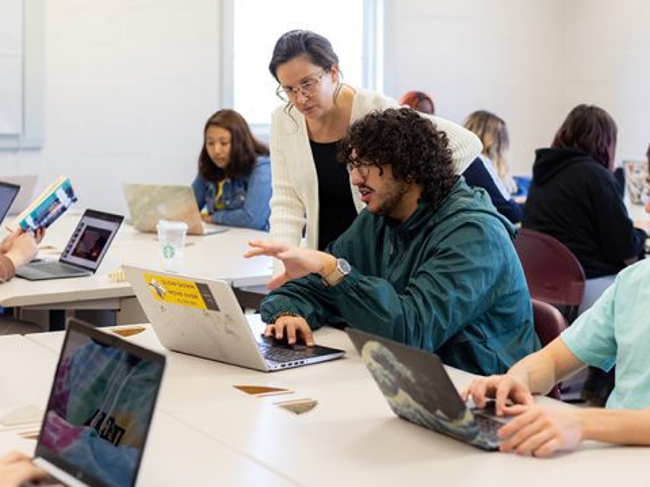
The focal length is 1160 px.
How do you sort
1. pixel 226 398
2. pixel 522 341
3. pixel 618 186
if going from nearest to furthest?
pixel 226 398 < pixel 522 341 < pixel 618 186

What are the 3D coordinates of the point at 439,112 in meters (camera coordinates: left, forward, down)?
(-0.73, 7.43, -0.84)

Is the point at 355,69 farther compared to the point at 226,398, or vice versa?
the point at 355,69

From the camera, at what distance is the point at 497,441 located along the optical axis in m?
1.85

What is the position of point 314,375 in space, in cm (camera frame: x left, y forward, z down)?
(2, 236, 27)

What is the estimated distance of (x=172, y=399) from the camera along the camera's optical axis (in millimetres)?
2194

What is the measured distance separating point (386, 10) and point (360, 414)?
210 inches

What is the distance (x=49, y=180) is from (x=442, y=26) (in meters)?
2.72

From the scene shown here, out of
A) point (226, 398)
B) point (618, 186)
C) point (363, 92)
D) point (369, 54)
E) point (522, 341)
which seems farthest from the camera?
point (369, 54)

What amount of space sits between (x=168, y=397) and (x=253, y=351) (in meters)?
0.22

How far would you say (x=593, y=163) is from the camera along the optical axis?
174 inches

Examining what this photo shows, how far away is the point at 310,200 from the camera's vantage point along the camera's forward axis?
11.3 feet

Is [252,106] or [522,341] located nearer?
[522,341]

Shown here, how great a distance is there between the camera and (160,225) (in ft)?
12.9

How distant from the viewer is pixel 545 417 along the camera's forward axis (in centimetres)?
182

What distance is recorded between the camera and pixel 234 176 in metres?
5.33

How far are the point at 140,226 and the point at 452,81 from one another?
3.17 m

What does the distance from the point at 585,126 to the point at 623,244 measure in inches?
18.8

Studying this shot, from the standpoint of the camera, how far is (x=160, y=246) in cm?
407

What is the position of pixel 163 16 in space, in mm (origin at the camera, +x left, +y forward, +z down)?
(880, 6360, -1234)

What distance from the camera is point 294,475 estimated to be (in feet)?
5.72

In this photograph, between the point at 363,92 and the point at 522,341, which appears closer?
the point at 522,341

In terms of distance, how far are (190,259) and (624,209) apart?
5.41 ft
